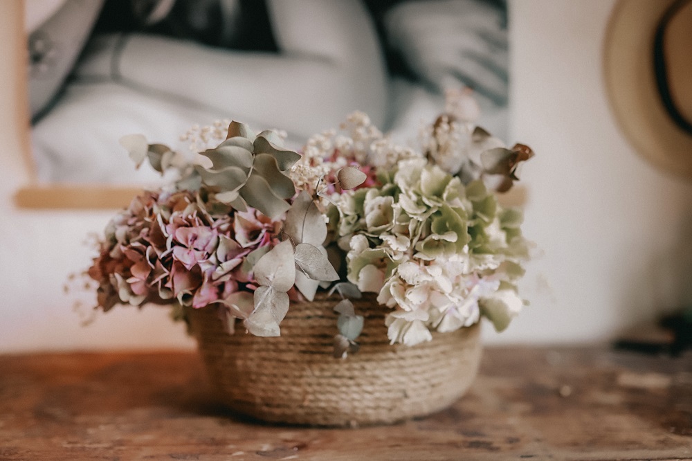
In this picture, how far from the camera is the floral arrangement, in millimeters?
It's roughly 424 millimeters from the lens.
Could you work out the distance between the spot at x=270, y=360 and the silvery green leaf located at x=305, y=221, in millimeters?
I'd say 131 millimeters.
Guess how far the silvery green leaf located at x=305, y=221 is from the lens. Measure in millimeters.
420 millimeters or so.
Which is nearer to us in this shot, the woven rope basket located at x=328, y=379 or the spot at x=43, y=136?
Pretty sure it's the woven rope basket located at x=328, y=379.
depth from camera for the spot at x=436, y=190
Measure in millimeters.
465 millimeters from the camera.
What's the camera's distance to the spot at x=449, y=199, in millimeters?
457 millimeters or so.
